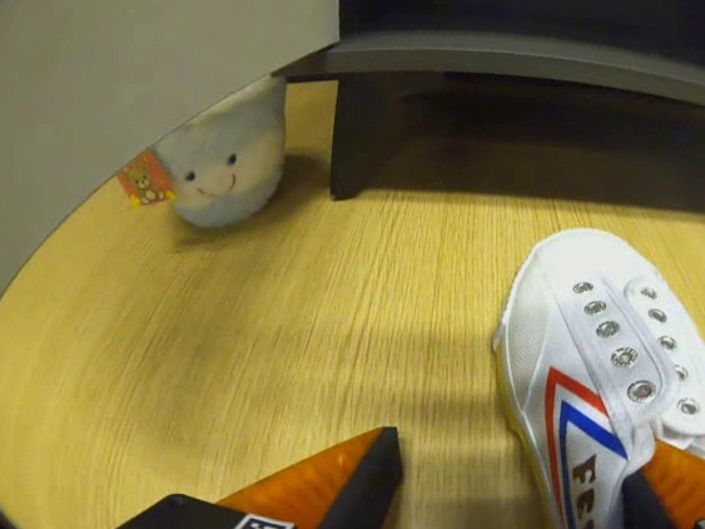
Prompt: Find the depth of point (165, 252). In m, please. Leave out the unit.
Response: 0.237

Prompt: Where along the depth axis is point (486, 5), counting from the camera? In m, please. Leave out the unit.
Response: 0.346

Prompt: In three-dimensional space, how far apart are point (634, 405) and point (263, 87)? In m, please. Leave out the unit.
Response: 0.220

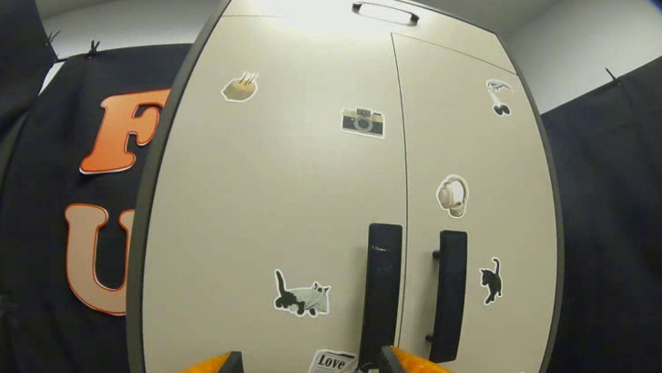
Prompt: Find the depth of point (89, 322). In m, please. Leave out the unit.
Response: 0.504

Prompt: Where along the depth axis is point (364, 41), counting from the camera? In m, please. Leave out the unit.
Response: 0.350

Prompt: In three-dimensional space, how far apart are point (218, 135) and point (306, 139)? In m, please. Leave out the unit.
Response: 0.087

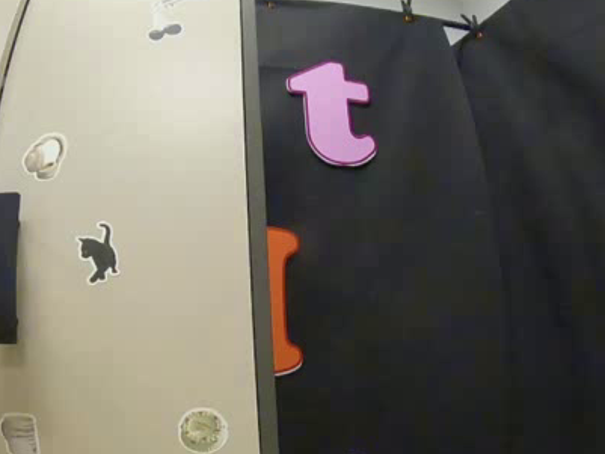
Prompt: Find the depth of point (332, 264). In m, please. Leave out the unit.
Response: 1.001

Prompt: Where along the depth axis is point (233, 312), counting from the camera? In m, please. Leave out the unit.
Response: 0.440

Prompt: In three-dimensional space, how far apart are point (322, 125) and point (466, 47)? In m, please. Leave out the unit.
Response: 0.562

